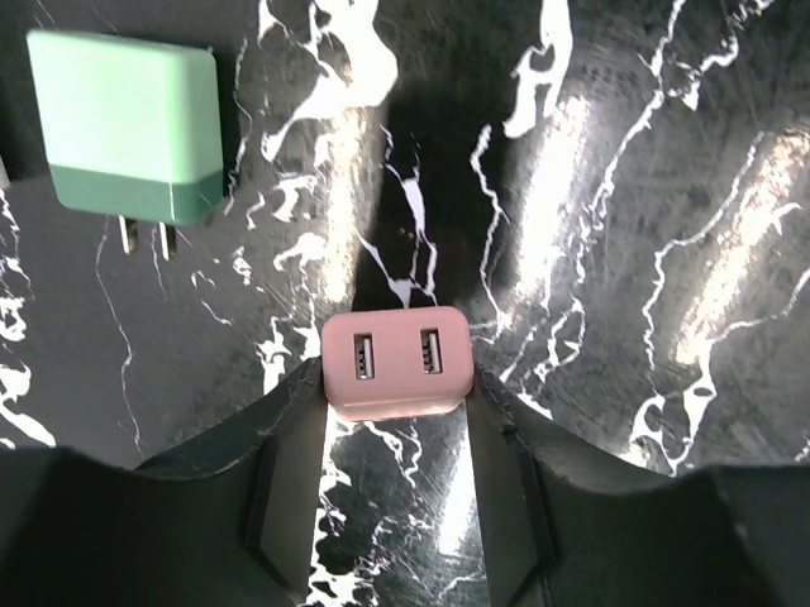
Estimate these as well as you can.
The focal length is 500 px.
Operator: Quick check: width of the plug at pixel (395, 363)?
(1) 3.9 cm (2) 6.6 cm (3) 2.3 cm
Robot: (1)
